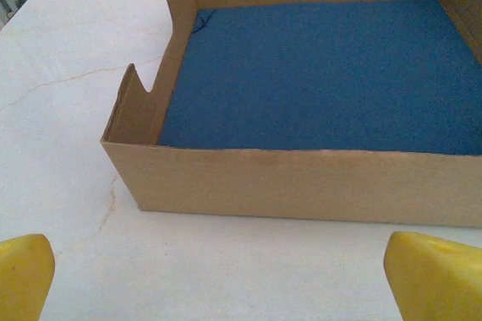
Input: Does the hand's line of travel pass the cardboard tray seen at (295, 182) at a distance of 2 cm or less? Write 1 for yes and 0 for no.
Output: 0
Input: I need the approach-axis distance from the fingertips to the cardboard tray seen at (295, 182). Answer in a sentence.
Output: Looking down the gripper's axis, the fingertips are behind the cardboard tray seen at (295, 182) by 4.5 cm.
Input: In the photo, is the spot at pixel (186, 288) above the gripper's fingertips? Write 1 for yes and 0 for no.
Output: 0.
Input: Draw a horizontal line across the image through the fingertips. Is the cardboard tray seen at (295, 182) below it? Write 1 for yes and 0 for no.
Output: 0.
